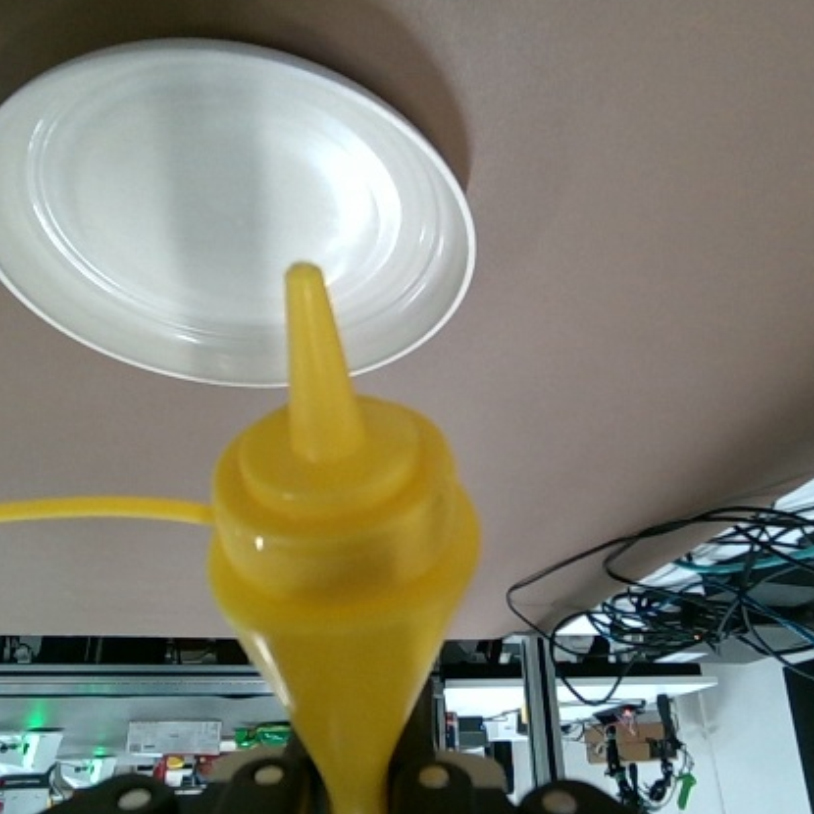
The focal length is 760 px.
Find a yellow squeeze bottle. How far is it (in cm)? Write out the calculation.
Position in the image: (344, 548)
Edges: (210, 556), (448, 620)
Size in pixels = √((448 - 210)² + (620 - 556)²) = 246 px
Physical size ≈ 3.9 cm
Distance from the camera = focal length · physical size / size in pixels = 760 · 3.9 / 246 = 12.0 cm
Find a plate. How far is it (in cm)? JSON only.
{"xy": [148, 187], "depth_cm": 30.2}
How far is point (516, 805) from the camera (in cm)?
11.5
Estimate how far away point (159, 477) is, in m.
0.568
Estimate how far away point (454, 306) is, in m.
0.343
